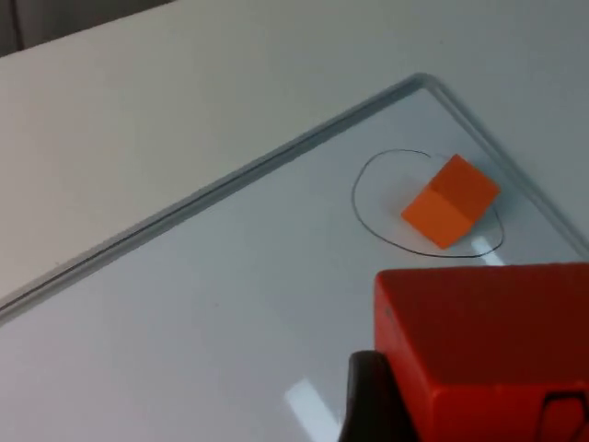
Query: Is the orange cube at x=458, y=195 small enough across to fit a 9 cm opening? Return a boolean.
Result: true
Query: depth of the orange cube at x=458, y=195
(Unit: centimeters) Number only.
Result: 47
